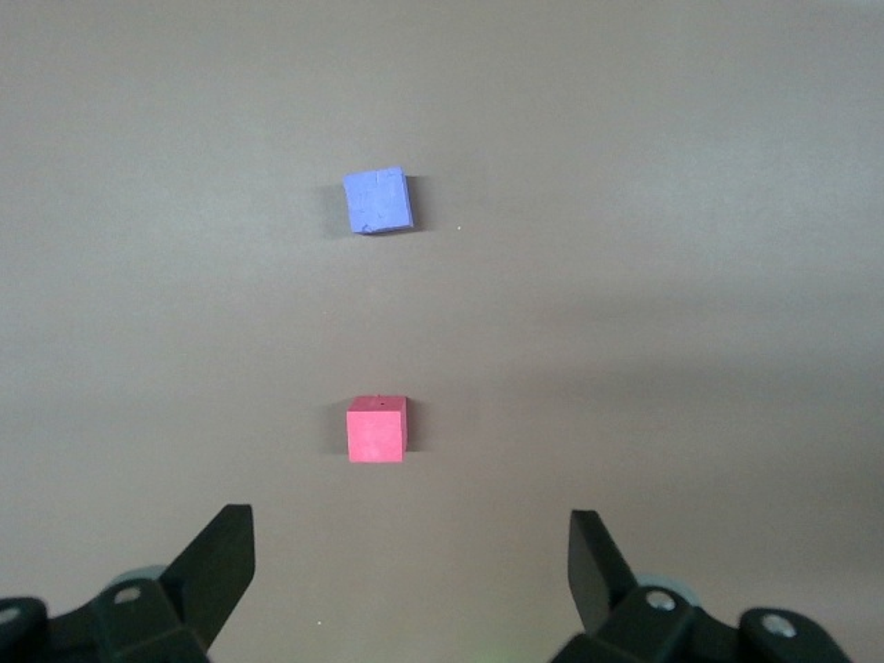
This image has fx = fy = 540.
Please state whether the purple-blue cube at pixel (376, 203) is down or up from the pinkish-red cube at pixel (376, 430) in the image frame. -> Up.
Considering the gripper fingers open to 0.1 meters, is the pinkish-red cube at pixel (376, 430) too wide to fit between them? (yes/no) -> No.
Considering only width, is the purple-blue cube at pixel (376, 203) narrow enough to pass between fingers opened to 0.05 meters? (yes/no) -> No.
